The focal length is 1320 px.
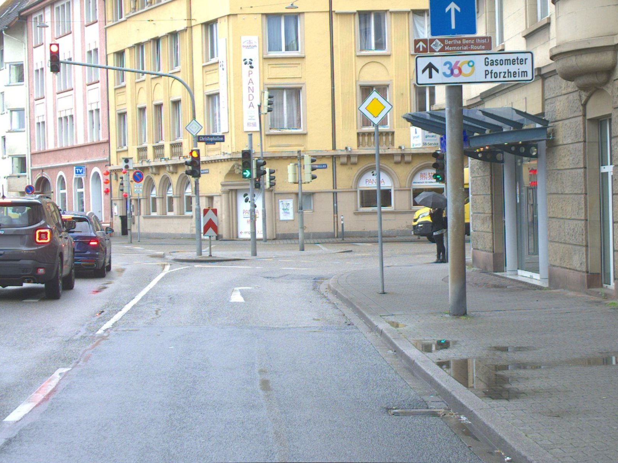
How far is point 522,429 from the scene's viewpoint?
8.96m

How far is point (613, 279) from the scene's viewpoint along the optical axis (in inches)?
770

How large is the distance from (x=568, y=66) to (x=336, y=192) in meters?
38.6

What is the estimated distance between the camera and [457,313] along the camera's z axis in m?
17.3

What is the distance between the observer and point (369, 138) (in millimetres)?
57114

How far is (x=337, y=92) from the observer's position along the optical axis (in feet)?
188

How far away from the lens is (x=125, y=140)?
7080 cm

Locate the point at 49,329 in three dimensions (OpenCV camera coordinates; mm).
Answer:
(-3150, 1186, 16072)

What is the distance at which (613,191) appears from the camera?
64.0 feet

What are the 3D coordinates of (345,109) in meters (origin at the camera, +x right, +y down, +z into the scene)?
(1.56, -5.24, 57.30)

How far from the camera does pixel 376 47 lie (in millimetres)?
57662

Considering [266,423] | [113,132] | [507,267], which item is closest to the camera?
[266,423]

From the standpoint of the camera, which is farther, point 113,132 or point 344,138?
point 113,132

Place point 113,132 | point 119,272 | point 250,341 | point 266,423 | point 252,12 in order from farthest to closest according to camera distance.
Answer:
point 113,132, point 252,12, point 119,272, point 250,341, point 266,423

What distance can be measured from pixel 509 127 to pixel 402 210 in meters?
35.0

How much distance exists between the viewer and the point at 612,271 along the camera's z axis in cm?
1954

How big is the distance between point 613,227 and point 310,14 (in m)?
39.0

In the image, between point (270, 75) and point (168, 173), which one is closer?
point (270, 75)

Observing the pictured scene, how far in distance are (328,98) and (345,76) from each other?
1.22 metres

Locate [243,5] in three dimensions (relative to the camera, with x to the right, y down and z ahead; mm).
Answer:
(-2827, -9636, 56841)

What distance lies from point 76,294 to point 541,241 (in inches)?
388

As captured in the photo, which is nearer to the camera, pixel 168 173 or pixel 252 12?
pixel 252 12

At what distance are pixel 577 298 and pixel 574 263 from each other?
1.40 meters
